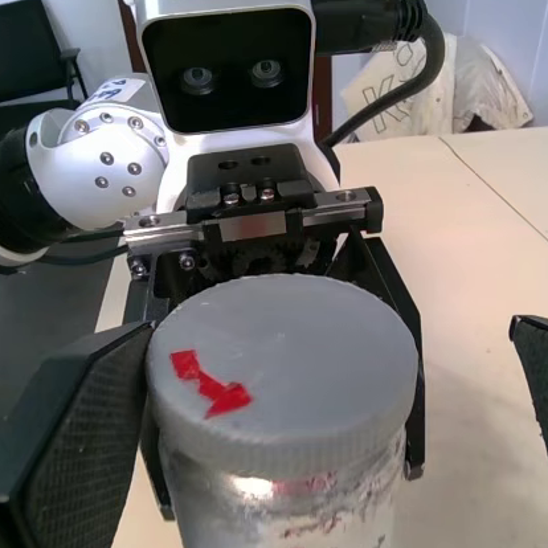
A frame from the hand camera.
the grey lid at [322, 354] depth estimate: 3.6 inches.
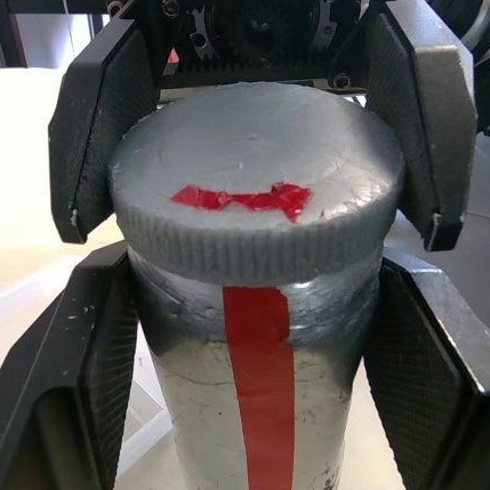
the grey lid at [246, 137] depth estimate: 2.9 inches.
